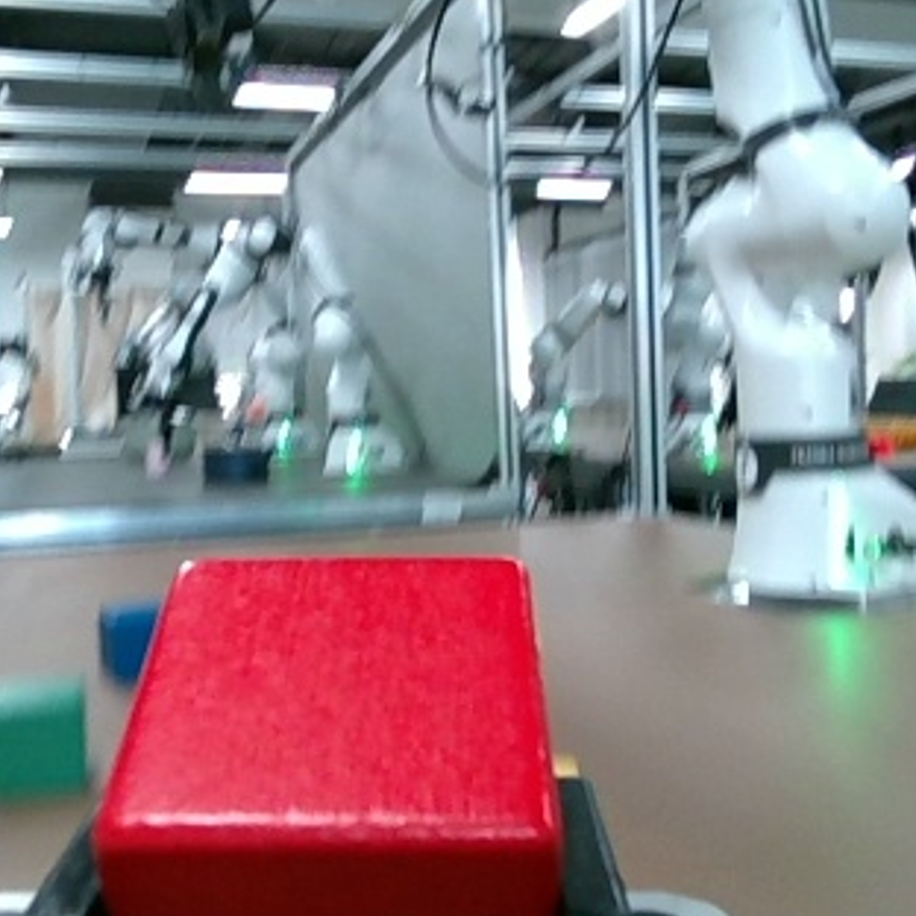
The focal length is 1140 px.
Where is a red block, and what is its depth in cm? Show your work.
Pixel: (333, 855)
Edge pixels: (95, 827), (559, 827)
Span in the image = 559 − 95 = 464 px
Real span ≈ 4.6 cm
Depth = focal length × real span ÷ span in the image = 1140 × 4.6 ÷ 464 = 11.3 cm
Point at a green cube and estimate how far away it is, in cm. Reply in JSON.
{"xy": [33, 717], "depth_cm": 59.5}
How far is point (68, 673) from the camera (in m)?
0.862
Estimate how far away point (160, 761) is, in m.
0.117
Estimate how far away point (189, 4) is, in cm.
102.8
